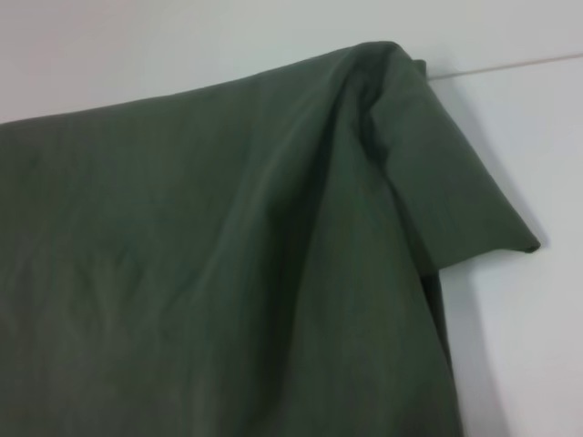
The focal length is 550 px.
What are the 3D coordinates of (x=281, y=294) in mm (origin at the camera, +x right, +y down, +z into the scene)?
(-8, 36, 271)

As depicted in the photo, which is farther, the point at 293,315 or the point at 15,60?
the point at 15,60

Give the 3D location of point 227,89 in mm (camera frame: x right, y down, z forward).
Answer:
(-46, -85, 360)

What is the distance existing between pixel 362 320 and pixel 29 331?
0.192 m

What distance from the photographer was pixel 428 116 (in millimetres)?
282

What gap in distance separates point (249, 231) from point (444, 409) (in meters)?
0.128

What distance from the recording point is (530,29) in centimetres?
31.5

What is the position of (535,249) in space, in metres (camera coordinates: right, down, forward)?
(0.105, 0.013, 0.247)

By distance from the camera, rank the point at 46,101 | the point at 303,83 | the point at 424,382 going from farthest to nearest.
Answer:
the point at 46,101 > the point at 303,83 > the point at 424,382

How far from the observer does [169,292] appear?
0.970ft

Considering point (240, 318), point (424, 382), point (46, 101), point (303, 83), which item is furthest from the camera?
point (46, 101)

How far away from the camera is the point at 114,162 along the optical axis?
14.54 inches

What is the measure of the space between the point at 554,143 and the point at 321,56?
0.447 ft

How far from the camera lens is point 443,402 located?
0.225 metres

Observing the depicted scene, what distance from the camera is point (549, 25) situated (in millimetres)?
312

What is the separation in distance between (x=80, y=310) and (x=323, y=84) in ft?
0.604

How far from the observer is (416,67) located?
30.1 cm

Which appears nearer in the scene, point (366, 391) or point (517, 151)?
point (366, 391)

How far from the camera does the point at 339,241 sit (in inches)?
10.78

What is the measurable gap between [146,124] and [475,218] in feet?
0.760

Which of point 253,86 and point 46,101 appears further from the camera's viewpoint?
point 46,101

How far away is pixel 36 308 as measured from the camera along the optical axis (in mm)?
321

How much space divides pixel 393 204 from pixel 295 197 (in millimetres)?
50
